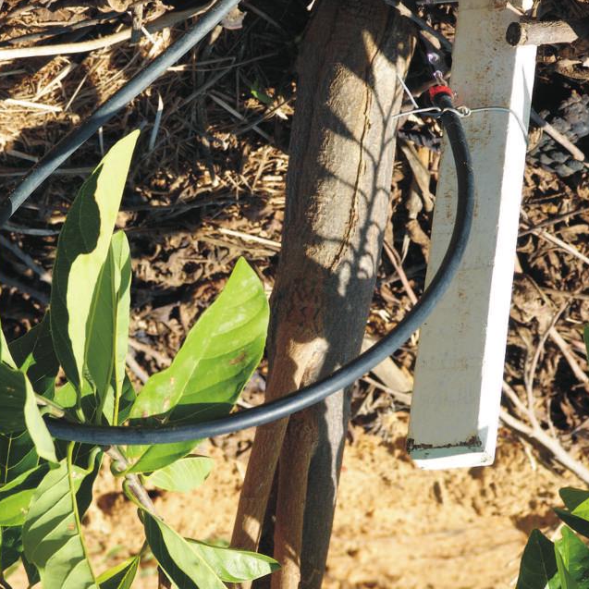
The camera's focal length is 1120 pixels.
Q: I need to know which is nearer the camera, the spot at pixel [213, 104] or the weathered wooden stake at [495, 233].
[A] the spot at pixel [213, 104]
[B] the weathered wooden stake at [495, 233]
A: B
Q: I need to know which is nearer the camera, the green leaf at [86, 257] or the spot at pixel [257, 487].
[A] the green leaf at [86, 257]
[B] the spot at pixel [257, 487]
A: A
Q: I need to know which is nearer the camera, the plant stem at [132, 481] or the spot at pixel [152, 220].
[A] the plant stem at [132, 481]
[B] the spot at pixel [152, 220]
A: A
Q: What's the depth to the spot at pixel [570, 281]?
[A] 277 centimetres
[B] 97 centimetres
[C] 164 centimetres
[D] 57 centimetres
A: B
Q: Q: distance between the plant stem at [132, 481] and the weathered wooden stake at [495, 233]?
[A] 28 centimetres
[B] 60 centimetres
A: A
